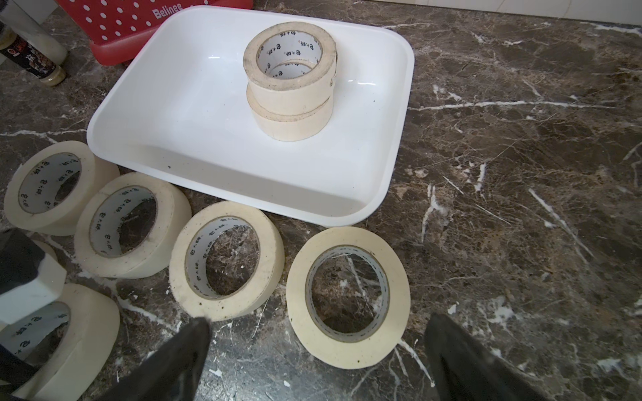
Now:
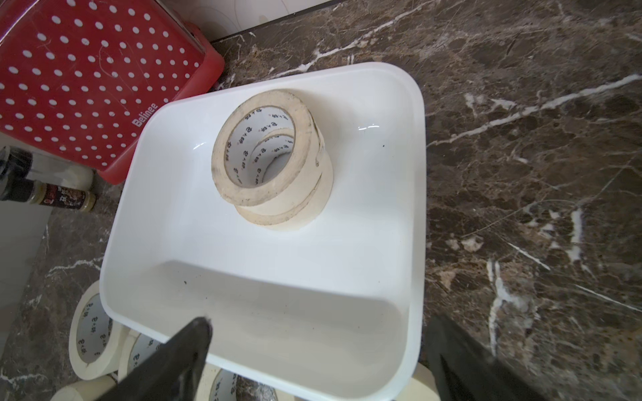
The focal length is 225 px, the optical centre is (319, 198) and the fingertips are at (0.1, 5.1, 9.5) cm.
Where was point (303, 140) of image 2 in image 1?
[327, 59]
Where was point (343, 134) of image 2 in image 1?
[346, 83]
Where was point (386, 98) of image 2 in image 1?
[388, 63]
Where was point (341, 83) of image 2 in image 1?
[360, 38]
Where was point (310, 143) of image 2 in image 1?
[332, 63]
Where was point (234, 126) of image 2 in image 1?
[269, 36]
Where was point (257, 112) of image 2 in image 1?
[291, 34]
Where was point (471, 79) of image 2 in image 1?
[439, 77]
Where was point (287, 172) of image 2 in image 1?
[311, 75]
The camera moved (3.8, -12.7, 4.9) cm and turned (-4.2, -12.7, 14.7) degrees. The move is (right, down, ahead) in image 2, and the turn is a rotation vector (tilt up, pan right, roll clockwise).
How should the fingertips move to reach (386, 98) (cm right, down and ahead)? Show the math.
In image 1: (388, 63)
Lens distortion: small
With the camera's turn undone = (388, 63) rotated by (4.2, 12.7, -14.7) degrees = (407, 5)
Shift in y = 5 - 98 = -93 px
Pixels from centre = 5 - 198 = -193 px
Depth = (focal length * move down - pixels from centre * move ahead) / shift = (225 * (-12.7) - (-193) * 4.9) / (-93) = (-2857.5 - (-945.7)) / (-93) = -1911.8 / (-93) = 20.6 cm
Right of the camera: about 6.1 cm
Down from the camera: about -8.5 cm
From the fingertips = (right, down, depth) - fingertips = (6.1, -8.5, 20.6) - (0.1, 5.1, 9.5) = (6.0, -13.6, 11.1) cm
Is that point where the fingertips would close? no
